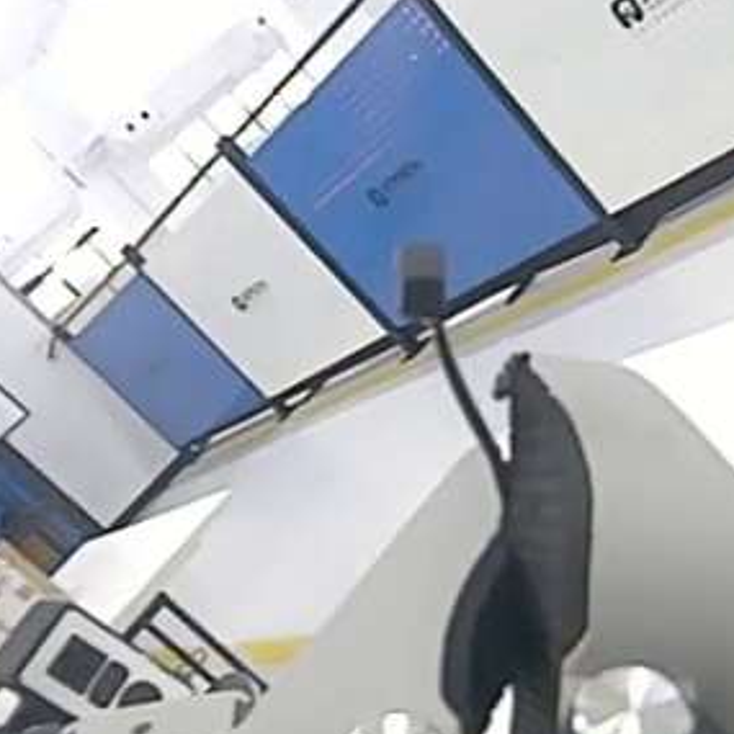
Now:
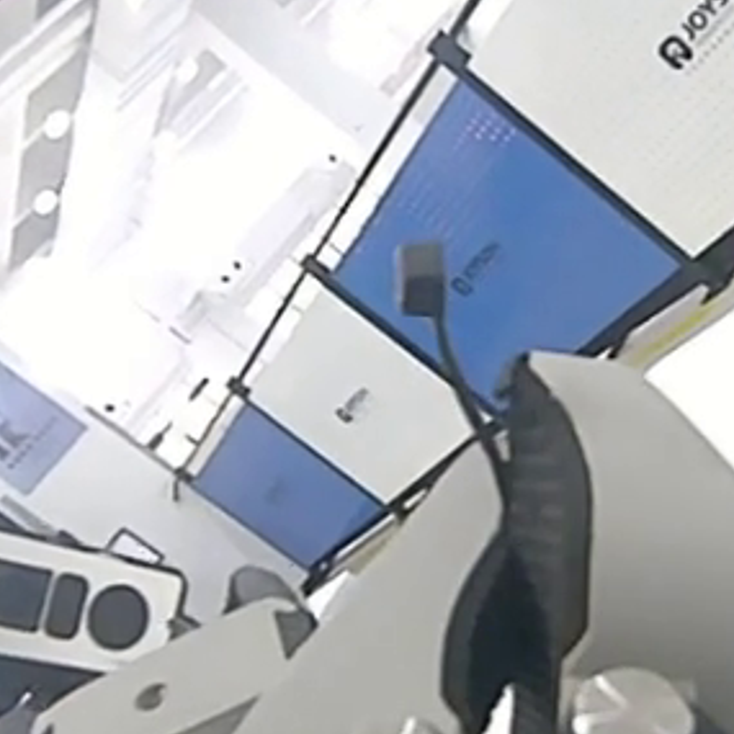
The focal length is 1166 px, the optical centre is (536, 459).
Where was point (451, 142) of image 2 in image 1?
[391, 49]
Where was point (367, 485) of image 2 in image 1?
[251, 376]
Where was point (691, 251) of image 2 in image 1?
[609, 208]
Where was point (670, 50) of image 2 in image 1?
[622, 7]
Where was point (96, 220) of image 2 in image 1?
out of view
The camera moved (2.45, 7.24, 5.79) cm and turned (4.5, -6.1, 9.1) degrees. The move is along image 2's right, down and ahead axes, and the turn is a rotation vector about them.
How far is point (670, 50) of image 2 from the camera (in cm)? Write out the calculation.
In image 1: (622, 7)
Lens distortion: small
With the camera's turn undone = (622, 7) rotated by (-4.5, 6.1, -9.1) degrees = (679, 88)
Disparity in y = 88 - 50 = 38 px
Pixels from centre = 88 - 459 = -371 px
Depth = (focal length * move down - pixels from centre * move ahead) / disparity = (1166 * 7.24 - (-371) * 5.79) / 38 = (8441.84 - (-2148.09)) / 38 = 10589.93 / 38 = 278.7 cm
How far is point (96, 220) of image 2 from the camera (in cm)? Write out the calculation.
In image 1: out of view, so can't triangulate
Depth by eye ~ 785.7 cm
